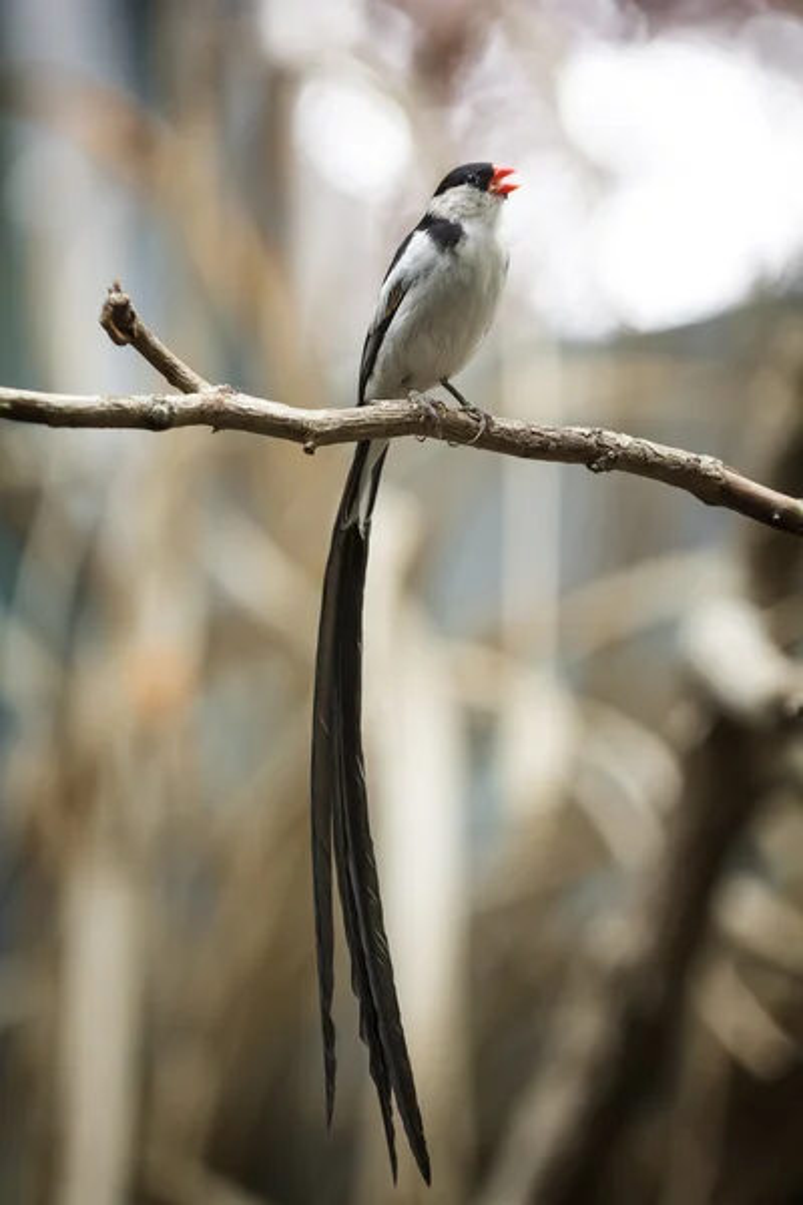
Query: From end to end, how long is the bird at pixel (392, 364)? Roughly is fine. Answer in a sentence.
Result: A ruler laid along the bird at pixel (392, 364) would read about 295 millimeters.
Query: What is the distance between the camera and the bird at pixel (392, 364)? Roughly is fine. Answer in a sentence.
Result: The scene depth at the bird at pixel (392, 364) is 606 millimeters.
